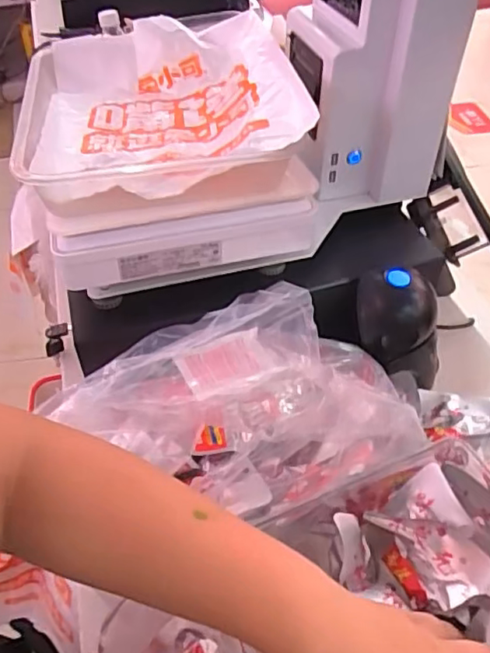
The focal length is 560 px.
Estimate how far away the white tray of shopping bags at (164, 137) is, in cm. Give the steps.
Edge pixels: (11, 162), (318, 111)
Physical span ≈ 34.7 cm
Span in pixels = √((318 − 11)² + (162 − 111)²) = 311 px
Distance from the camera = focal length × physical span ÷ span in pixels = 560 × 34.7 ÷ 311 = 62.5 cm
